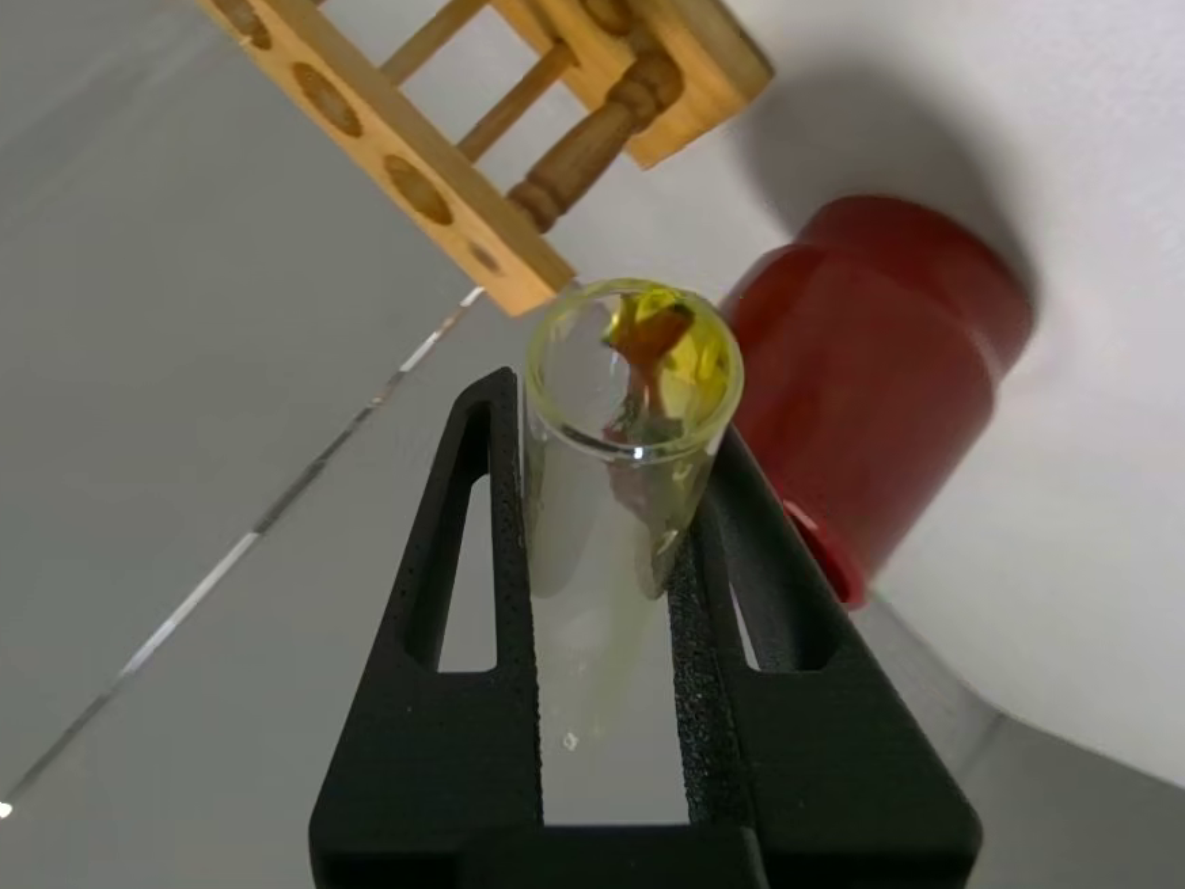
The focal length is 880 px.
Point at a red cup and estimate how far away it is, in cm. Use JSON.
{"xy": [881, 315], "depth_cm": 21.8}
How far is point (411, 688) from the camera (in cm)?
8.0
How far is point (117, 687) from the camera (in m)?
0.403
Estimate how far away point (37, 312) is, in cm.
38.6
